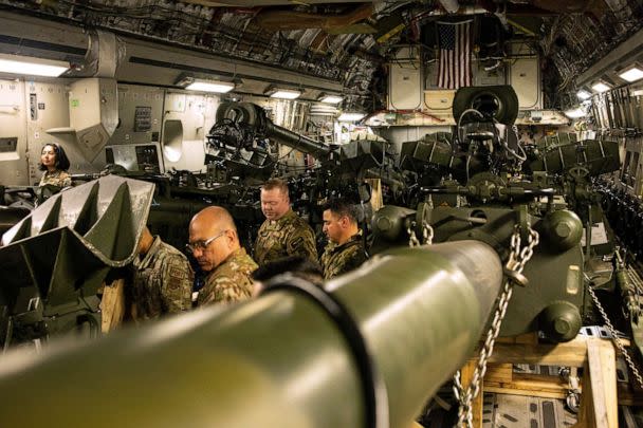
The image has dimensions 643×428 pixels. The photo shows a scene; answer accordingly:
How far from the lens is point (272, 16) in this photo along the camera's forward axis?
11984mm

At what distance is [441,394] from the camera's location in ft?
16.7

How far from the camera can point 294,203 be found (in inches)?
385

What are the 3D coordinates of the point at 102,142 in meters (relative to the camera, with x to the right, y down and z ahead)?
(-3.32, -1.09, 9.22)

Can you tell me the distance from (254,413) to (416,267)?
0.66 meters

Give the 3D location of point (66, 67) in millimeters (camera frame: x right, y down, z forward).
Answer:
(-3366, -1937, 8031)

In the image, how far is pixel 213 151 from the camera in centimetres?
1055

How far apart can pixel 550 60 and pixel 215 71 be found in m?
15.3

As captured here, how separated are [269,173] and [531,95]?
47.4 feet

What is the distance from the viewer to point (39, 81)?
850 centimetres

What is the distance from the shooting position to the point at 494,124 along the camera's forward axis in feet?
23.0

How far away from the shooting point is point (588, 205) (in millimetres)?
8531

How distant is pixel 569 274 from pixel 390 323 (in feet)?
8.65

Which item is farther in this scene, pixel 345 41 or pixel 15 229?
pixel 345 41

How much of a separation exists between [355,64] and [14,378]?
810 inches

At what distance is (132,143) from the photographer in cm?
1074

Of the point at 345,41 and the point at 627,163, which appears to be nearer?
the point at 627,163

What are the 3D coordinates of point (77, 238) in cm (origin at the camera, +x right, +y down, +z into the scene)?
(-113, 11, 283)

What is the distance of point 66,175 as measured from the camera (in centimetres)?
779

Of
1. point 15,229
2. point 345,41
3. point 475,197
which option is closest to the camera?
point 15,229

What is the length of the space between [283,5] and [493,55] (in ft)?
38.3

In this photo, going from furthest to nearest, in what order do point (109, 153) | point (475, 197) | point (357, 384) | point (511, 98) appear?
point (109, 153), point (511, 98), point (475, 197), point (357, 384)

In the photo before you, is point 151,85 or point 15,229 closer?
point 15,229
